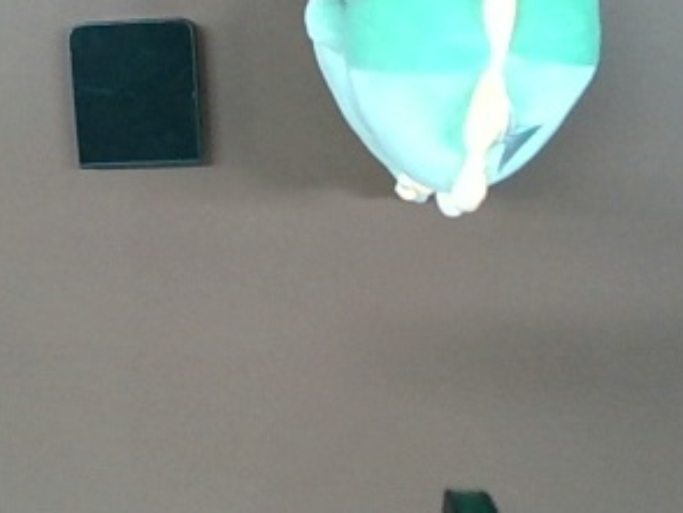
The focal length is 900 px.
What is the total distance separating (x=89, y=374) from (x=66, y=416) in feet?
0.11

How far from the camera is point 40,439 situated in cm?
56.7

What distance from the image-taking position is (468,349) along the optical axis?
1.846 feet

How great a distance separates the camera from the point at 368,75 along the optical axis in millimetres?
371

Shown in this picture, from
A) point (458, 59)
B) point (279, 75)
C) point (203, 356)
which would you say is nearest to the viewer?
point (458, 59)

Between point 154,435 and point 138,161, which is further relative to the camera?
point 154,435

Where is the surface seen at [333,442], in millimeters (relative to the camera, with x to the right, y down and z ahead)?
(-7, 115, 575)

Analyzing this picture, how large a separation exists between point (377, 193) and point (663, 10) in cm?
18.9

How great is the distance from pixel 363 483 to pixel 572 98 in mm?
311

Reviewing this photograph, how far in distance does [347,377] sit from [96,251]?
0.563ft

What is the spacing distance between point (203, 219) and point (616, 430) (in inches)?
11.21

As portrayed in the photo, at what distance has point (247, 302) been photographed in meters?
0.55

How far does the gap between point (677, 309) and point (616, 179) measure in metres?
0.09

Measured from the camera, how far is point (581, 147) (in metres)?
0.53

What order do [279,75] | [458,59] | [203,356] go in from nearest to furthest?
[458,59] → [279,75] → [203,356]

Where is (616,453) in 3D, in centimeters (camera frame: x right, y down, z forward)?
(16.8, 12.1, 58.5)

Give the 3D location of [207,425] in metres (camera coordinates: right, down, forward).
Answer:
(-0.085, 0.106, 0.569)

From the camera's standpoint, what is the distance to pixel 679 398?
577mm

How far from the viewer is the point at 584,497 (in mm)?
592

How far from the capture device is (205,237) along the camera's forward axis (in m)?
0.54

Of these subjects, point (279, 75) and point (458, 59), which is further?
point (279, 75)

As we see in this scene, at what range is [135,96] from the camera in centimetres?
50.2

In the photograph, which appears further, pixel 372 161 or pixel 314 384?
pixel 314 384
